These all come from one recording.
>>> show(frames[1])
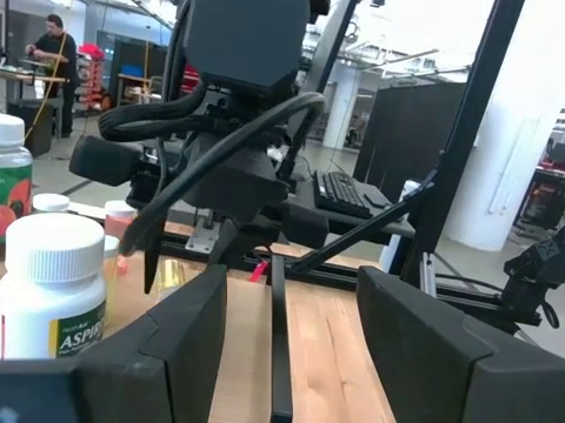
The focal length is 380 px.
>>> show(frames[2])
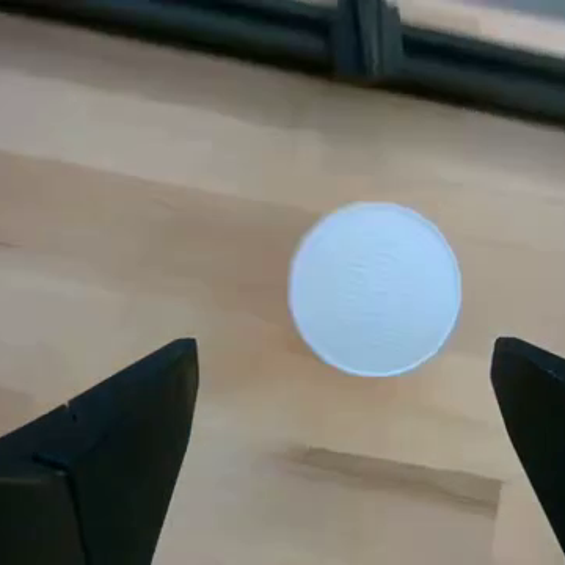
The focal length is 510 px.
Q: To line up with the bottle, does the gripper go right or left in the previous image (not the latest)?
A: left
